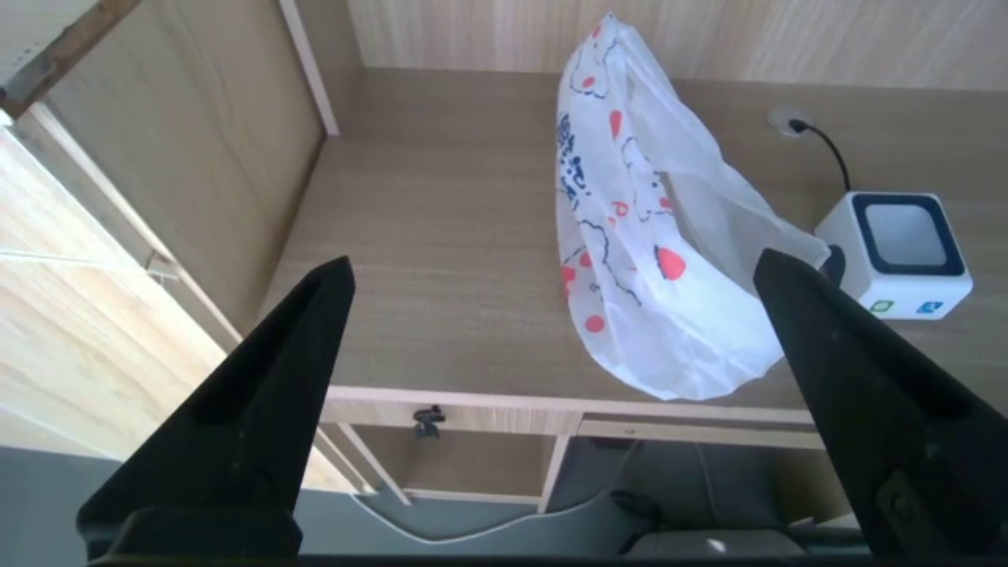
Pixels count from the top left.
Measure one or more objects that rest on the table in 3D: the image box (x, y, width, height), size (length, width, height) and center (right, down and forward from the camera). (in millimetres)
1. white plastic bag: [556, 14, 272, 386], [328, 240, 159], [150, -74, 478] mm

